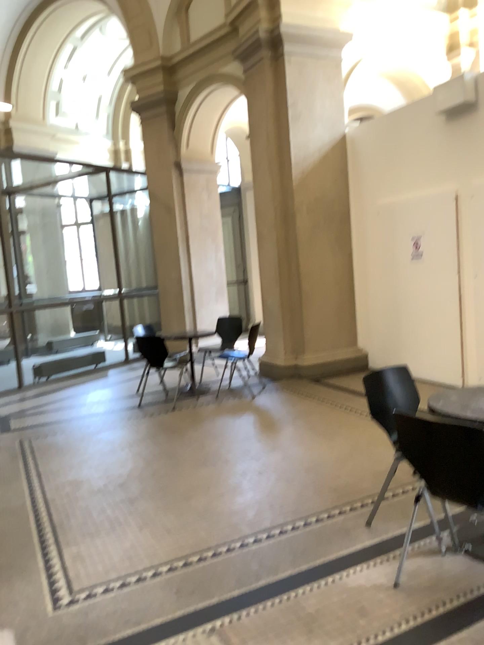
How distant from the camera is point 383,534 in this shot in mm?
2799

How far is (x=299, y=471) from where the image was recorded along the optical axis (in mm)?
3758

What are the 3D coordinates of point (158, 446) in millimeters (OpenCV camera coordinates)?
(-715, 1066, 4547)

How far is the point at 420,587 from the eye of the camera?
7.71 ft

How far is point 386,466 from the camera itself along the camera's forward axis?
3.76 meters

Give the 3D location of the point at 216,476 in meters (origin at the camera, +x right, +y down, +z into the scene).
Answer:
(-0.19, 1.11, 3.80)

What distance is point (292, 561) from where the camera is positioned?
8.66 ft

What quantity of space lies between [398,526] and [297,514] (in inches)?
22.8

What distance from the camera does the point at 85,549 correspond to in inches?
114

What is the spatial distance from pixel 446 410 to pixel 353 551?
84 cm

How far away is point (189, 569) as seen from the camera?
2656mm

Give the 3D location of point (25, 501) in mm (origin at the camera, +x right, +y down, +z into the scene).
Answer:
(-1470, 1221, 3613)

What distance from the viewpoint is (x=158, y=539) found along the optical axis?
117 inches

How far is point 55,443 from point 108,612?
8.75 feet

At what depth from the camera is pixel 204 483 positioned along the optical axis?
3684 millimetres
